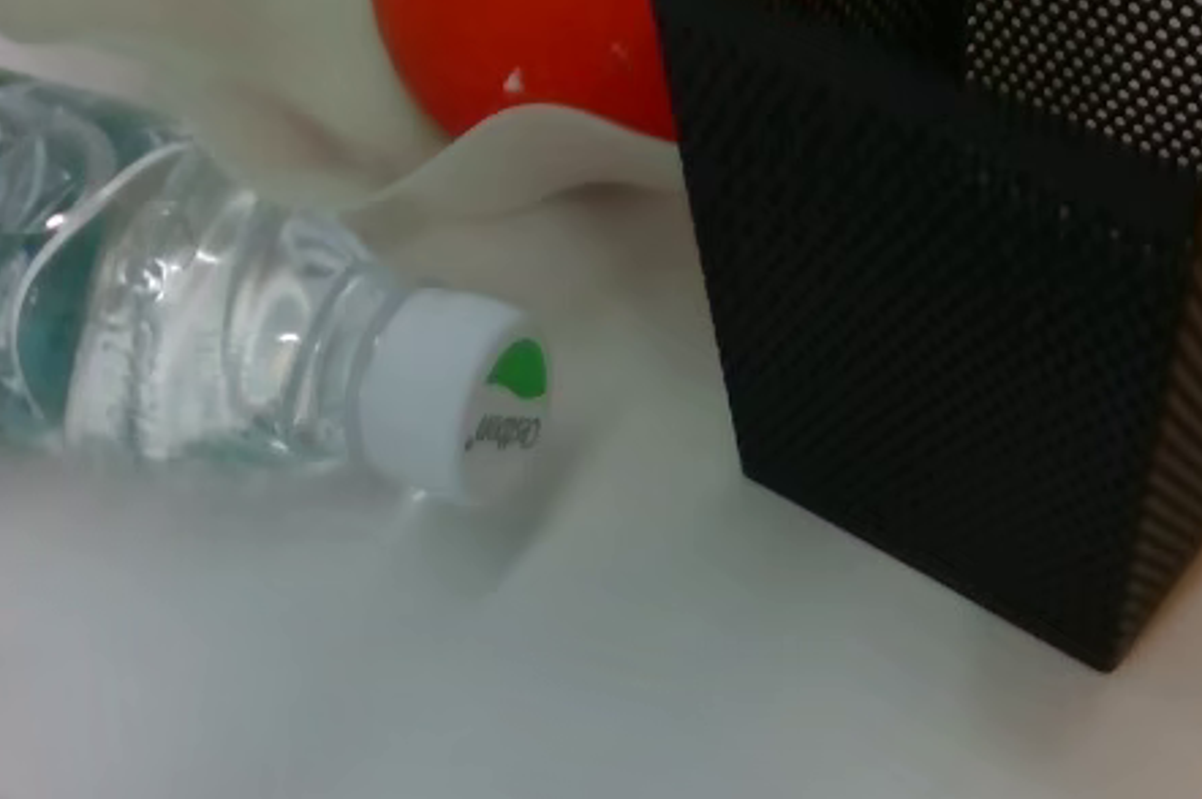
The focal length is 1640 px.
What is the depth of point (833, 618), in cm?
26.9
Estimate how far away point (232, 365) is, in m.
0.26
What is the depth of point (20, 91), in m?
0.27
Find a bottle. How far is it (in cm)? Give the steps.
Position in the image: (33, 254)
Endpoints: (111, 454), (194, 145)
Size in the image = sqrt((194 - 111)**2 + (454 - 145)**2) = 320 px
Actual size ~ 5.2 cm
Distance = focal length * actual size / size in the image = 1640 * 5.2 / 320 = 26.6 cm
